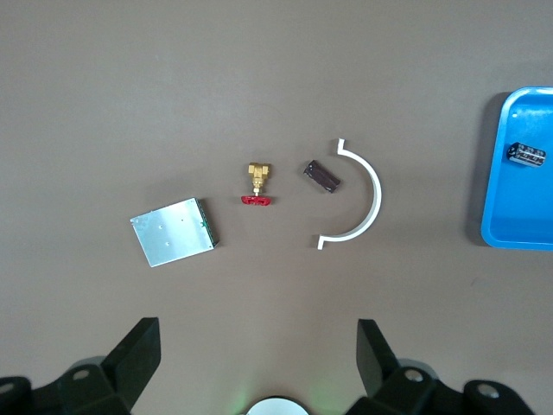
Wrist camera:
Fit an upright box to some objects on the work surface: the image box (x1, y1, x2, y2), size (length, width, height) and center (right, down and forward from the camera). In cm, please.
- white curved handle: [318, 138, 382, 250], [19.3, 9.2, 2.6], [13.4, -1.7, 59.0] cm

